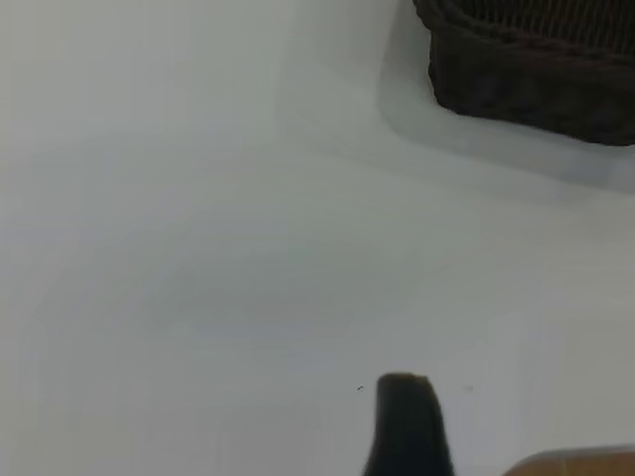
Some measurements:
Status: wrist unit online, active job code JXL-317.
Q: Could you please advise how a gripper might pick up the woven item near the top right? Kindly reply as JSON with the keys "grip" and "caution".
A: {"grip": "pinch the upper rim with one jaw on each side of the wall", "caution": "use gentle force so the weave is not crushed, and keep it level in case it holds something"}
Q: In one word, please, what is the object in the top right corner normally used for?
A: Storage
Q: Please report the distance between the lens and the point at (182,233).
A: 51.2 cm.
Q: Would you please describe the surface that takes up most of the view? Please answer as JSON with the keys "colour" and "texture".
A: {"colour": "pale grey-white", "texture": "smooth"}
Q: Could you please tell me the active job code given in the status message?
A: JXL-317
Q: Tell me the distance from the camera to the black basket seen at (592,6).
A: The camera is 58.5 cm from the black basket seen at (592,6).
